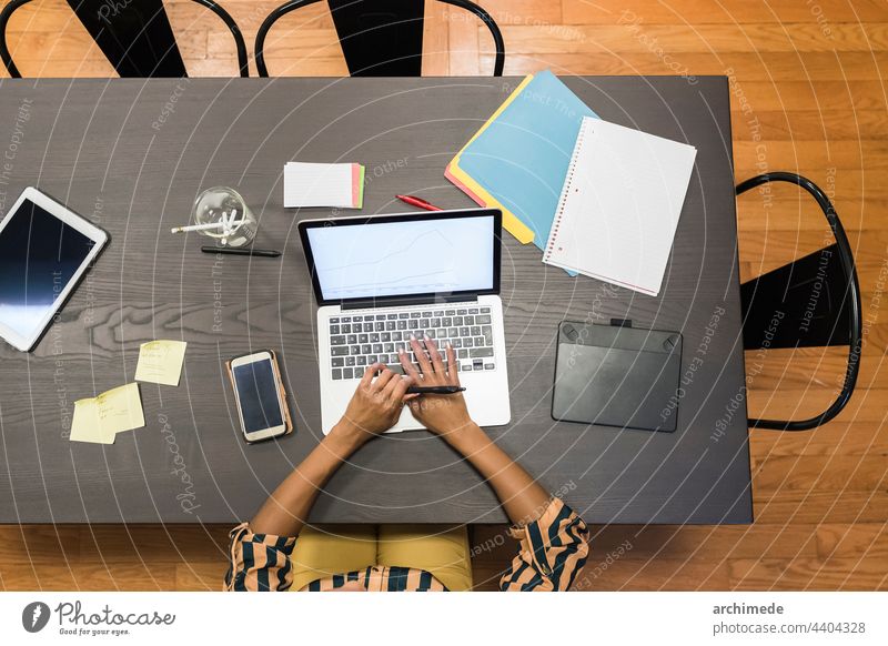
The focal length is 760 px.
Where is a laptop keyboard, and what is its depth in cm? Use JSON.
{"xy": [397, 332], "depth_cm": 128.6}
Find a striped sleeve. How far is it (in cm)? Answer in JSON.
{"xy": [548, 551], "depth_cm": 122.8}
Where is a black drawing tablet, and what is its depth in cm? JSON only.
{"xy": [617, 376], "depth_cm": 127.6}
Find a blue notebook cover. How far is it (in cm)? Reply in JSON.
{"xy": [528, 152], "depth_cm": 135.2}
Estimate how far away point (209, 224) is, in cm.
128.3
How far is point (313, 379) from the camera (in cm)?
128.3
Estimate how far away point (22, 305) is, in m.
1.298
